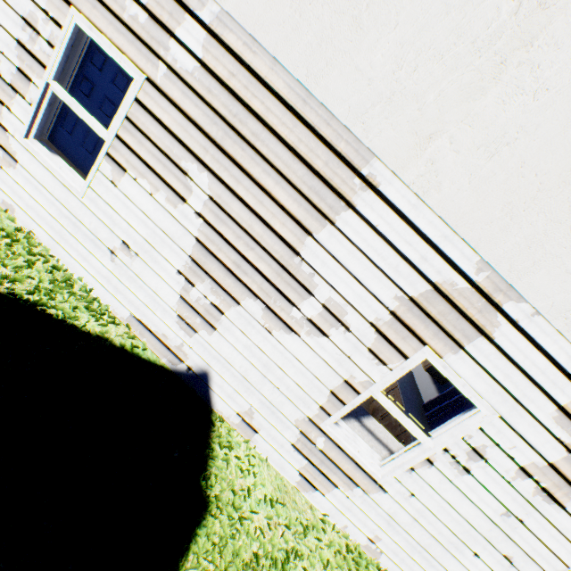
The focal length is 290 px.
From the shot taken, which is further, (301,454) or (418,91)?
(301,454)

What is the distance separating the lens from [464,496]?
10.8ft

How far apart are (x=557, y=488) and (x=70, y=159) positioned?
8.92m

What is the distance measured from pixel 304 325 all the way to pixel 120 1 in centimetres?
373

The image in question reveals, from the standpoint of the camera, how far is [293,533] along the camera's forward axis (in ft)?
11.1

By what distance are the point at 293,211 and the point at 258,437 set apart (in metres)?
2.91

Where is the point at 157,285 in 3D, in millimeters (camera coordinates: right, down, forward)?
(-1578, -5, 3520)

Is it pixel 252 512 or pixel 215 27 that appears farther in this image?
pixel 252 512

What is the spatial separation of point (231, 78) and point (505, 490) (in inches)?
204

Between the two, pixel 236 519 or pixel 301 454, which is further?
pixel 301 454

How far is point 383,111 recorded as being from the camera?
8.28 ft

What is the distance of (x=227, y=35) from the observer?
266 centimetres

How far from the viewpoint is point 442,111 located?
242cm

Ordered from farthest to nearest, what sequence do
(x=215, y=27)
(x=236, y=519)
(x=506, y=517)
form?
(x=506, y=517) > (x=236, y=519) > (x=215, y=27)

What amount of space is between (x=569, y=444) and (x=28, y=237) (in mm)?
6594

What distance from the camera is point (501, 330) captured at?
275cm

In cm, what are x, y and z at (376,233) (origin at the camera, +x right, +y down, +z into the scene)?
(88, -51, 279)

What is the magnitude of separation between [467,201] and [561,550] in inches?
158

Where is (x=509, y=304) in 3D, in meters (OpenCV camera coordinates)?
(2.10, 0.18, 2.67)

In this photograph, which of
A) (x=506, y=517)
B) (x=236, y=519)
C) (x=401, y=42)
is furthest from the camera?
(x=506, y=517)

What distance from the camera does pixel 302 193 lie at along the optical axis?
2852mm

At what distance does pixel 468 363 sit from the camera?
2.89 metres

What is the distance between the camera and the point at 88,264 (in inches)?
145
